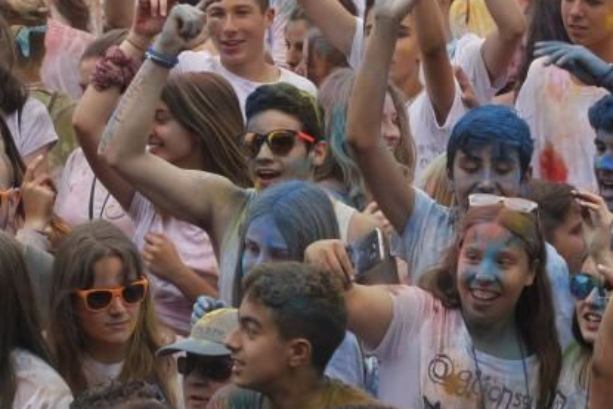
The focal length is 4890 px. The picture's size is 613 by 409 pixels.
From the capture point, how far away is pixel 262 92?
47.1ft

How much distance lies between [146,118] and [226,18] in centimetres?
236

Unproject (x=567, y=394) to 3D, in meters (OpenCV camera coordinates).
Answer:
(0.64, 0.47, 12.06)

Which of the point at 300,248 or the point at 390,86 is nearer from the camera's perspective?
the point at 300,248

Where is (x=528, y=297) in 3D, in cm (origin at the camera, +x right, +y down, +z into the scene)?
(56, 23, 1226)

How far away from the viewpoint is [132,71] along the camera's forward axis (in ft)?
49.8

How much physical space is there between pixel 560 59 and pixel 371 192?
122 centimetres

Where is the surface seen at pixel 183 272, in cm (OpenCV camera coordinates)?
(-36, 20, 1440)

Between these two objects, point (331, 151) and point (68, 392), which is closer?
point (68, 392)

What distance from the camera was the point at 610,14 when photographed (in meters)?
15.4

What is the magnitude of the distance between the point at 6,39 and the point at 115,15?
9.63 feet

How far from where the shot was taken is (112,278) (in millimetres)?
12891

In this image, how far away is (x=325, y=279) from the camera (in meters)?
11.8

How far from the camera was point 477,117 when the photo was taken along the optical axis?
529 inches

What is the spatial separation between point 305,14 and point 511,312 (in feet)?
19.6

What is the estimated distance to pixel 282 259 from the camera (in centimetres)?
1284

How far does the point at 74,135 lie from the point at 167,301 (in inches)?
84.3

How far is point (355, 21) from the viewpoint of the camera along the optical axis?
56.8 feet

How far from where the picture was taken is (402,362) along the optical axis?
12.4 m

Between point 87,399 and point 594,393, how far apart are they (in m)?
1.31
